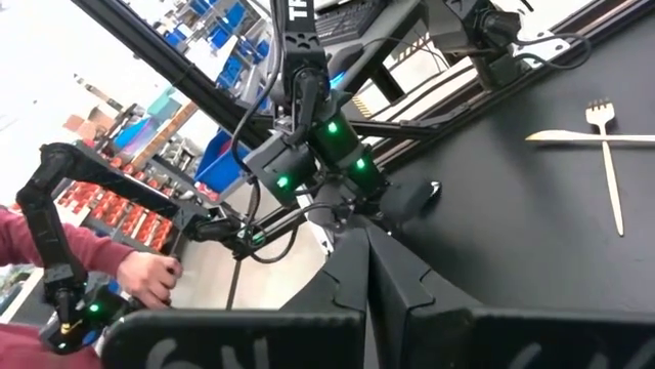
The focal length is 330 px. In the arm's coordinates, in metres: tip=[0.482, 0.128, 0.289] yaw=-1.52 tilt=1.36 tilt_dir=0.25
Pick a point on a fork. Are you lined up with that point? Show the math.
Fork: at (599, 113)
Where the gripper would land if it went straight down: below the picture
Error right in the picture: about 0.167 m
Error up in the picture: about 0.282 m
Picture right, in the arm's axes = (cos(yaw), sin(yaw)) = (cos(-1.52), sin(-1.52)) = (0.051, -0.999)
Picture up, in the arm's axes = (-sin(yaw), cos(yaw)) = (0.999, 0.051)
Move = error right * picture right + error up * picture up = 0.167 * (0.051, -0.999) + 0.282 * (0.999, 0.051) = (0.290, -0.152) m
Target = tip + move = (0.482, 0.128) + (0.290, -0.152) = (0.772, -0.024) m
Length of the move = sqrt(0.290^2 + (-0.152)^2) = 0.327 m
Lined up (within 0.02 m)? 0.327 >= 0.02, so no
